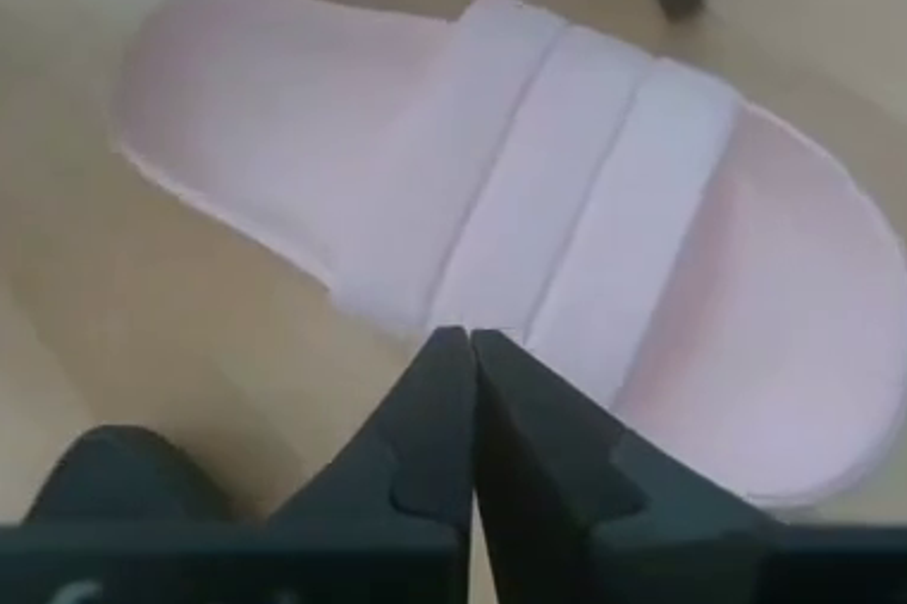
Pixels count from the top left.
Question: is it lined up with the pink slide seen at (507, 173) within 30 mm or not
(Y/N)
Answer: Y

